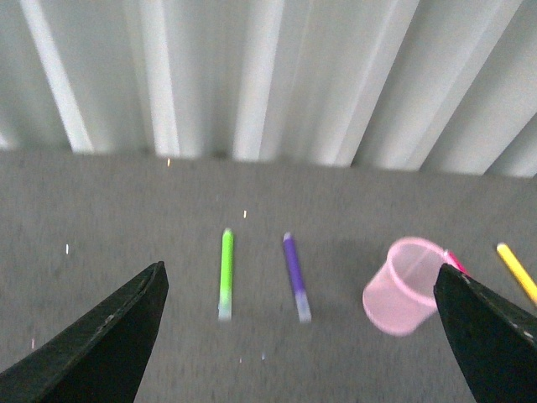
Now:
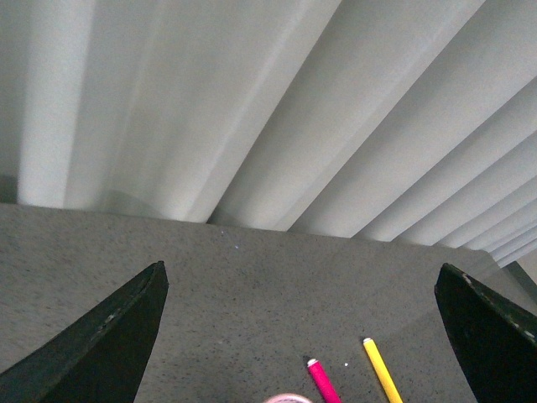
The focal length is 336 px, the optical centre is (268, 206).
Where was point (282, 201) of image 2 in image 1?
[409, 141]
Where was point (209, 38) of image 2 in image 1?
[340, 26]
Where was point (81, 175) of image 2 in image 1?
[268, 135]
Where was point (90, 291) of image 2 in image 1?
[282, 204]
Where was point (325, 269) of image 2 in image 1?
[456, 197]
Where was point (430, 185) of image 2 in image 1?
out of view
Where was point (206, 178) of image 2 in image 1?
[347, 127]
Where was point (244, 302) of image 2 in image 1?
[385, 215]
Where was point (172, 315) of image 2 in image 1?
[334, 219]
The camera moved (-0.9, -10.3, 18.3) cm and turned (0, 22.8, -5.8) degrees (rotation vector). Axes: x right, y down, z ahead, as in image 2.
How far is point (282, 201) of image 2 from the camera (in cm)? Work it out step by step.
In image 1: (409, 141)
Lens distortion: small
Without the rotation = (409, 141) rotated by (0, -22.8, 5.8) degrees = (273, 153)
Disparity in y = 153 − 201 = -48 px
Pixels from centre = 153 − 206 = -53 px
Depth = (focal length × move down − pixels from centre × move ahead) / disparity = (336 × (-10.3) − (-53) × 18.3) / (-48) = (-3460.8 − (-969.9)) / (-48) = -2490.9 / (-48) = 51.9 cm
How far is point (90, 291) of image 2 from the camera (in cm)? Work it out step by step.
In image 1: (282, 204)
Lens distortion: small
Without the rotation = (282, 204) rotated by (0, -22.8, 5.8) degrees = (143, 198)
Disparity in y = 198 − 291 = -93 px
Pixels from centre = 198 − 206 = -8 px
Depth = (focal length × move down − pixels from centre × move ahead) / disparity = (336 × (-10.3) − (-8) × 18.3) / (-93) = (-3460.8 − (-146.4)) / (-93) = -3314.4 / (-93) = 35.6 cm
